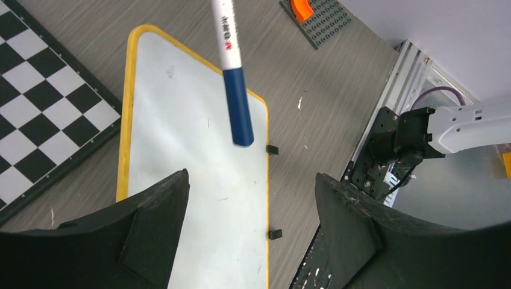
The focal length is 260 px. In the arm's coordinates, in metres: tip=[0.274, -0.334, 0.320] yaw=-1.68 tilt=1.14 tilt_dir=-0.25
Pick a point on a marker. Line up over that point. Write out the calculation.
Marker: pixel (241, 132)
Going straight down, the gripper lands at: (212, 193)
Error right in the image: about -0.009 m (as if seen from straight overhead; perspective puts the point's pixel right of the landing spot)
Error up in the image: about 0.022 m
Image right, in the arm's axes = (cos(yaw), sin(yaw)) = (cos(-1.68), sin(-1.68)) = (-0.109, -0.994)
Image up, in the arm's axes = (-sin(yaw), cos(yaw)) = (0.994, -0.109)
Move = error right * image right + error up * image up = -0.009 * (-0.109, -0.994) + 0.022 * (0.994, -0.109) = (0.023, 0.007) m
New position = tip + move = (0.274, -0.334) + (0.023, 0.007) = (0.297, -0.327) m
Length of the move = sqrt(0.023^2 + 0.007^2) = 0.024 m
Lined up before the move (within 0.02 m)? 0.024 >= 0.02, so no
